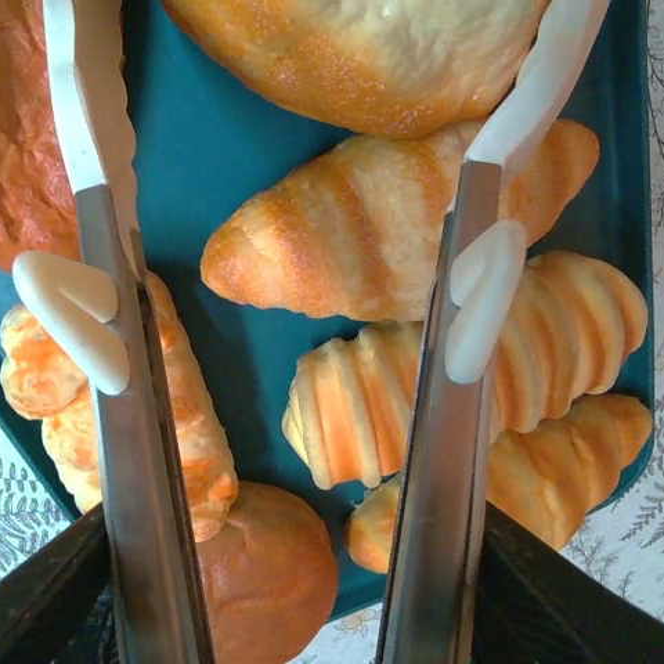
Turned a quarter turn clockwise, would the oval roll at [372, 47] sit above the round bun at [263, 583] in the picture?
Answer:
no
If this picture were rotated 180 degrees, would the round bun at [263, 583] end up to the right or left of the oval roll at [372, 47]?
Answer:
right
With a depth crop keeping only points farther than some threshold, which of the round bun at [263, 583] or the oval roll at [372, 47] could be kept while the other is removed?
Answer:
the round bun
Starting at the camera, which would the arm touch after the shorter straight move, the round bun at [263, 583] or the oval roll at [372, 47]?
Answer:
the oval roll
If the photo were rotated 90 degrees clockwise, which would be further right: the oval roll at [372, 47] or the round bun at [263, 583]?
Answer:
the oval roll
